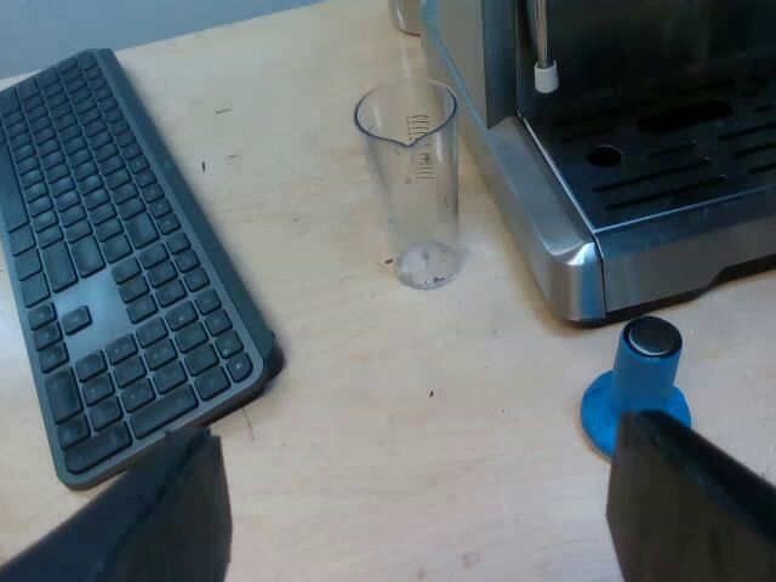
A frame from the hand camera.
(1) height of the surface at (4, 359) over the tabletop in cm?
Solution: 0.0 cm
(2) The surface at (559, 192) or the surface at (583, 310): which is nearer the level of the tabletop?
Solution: the surface at (583, 310)
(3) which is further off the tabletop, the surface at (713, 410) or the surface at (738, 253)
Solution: the surface at (738, 253)
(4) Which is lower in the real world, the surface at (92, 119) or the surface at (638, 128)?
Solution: the surface at (92, 119)
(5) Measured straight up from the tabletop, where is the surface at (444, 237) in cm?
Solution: 3.6 cm
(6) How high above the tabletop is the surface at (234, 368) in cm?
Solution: 1.8 cm
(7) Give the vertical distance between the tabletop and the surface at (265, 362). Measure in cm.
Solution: 1.7 cm
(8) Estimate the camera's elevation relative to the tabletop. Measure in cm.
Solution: 32.8 cm
